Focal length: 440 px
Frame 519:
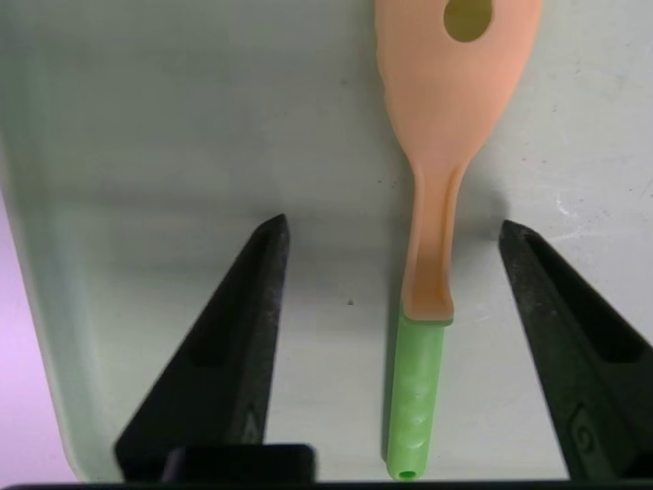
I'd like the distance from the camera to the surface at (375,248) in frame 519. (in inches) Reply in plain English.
Approximately 5.1 in.
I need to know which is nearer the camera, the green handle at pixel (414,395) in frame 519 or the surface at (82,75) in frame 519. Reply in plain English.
The surface at (82,75) in frame 519 is nearer.
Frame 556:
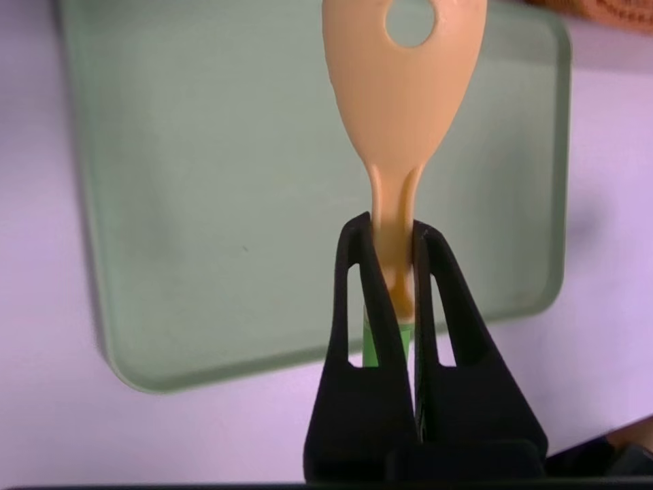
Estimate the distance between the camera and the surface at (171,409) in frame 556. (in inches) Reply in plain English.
Estimated at 11.9 in.
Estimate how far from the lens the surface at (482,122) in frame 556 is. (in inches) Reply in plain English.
About 14.2 in.
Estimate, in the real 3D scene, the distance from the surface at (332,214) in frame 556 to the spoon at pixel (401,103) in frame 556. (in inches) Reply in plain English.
Roughly 8.4 in.
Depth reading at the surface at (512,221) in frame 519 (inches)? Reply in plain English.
Around 4.7 in.
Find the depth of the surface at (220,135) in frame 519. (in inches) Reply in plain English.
4.6 in.
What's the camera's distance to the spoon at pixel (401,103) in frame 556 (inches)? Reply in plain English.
Depth: 4.3 in.
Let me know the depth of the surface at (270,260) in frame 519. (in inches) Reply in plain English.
About 4.4 in.
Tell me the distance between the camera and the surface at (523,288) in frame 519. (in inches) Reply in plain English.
Depth: 4.4 in.
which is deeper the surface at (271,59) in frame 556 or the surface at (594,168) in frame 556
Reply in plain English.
The surface at (594,168) in frame 556 is more distant.
